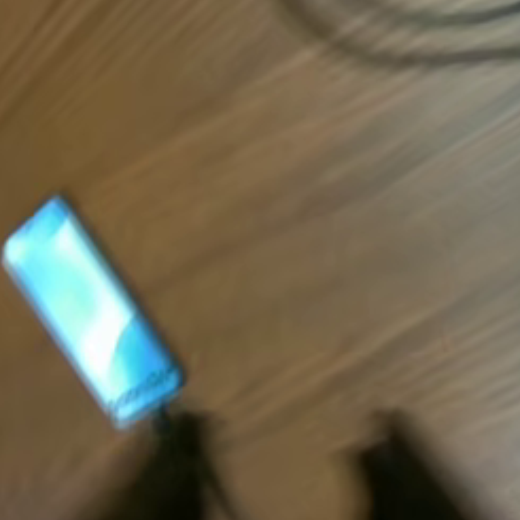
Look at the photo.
What is the longest dimension of the phone near (90, 315)? Roughly is fine. 0.16 m.
Quick one: depth of the phone near (90, 315)? Roughly is fine. 0.49 m.
